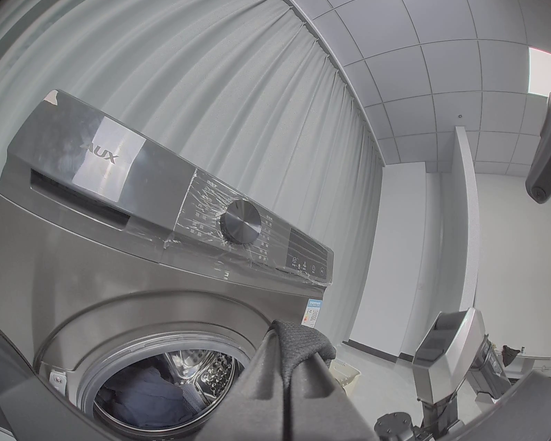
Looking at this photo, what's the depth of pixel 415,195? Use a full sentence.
The camera sees pixel 415,195 at a depth of 2.23 metres.
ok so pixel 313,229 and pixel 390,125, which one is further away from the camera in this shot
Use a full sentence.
Checking pixel 313,229 against pixel 390,125, the farther from the camera turns out to be pixel 390,125.
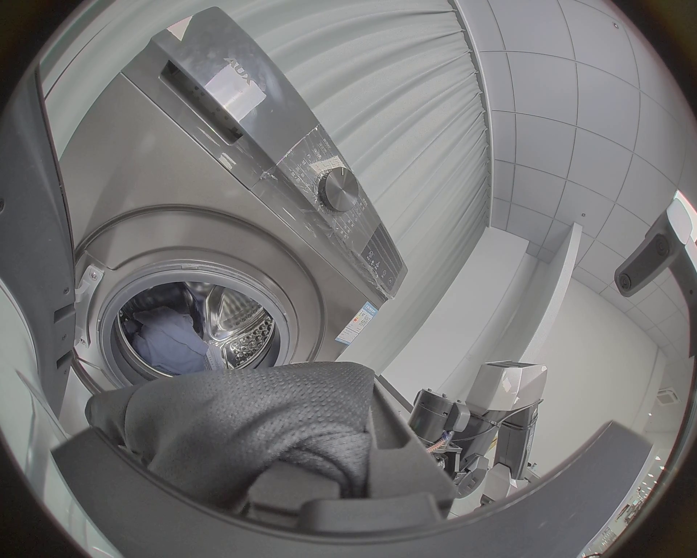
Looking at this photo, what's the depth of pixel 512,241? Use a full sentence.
The camera sees pixel 512,241 at a depth of 2.26 metres.
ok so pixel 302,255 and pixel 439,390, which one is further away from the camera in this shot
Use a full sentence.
Checking pixel 302,255 against pixel 439,390, the farther from the camera turns out to be pixel 439,390.
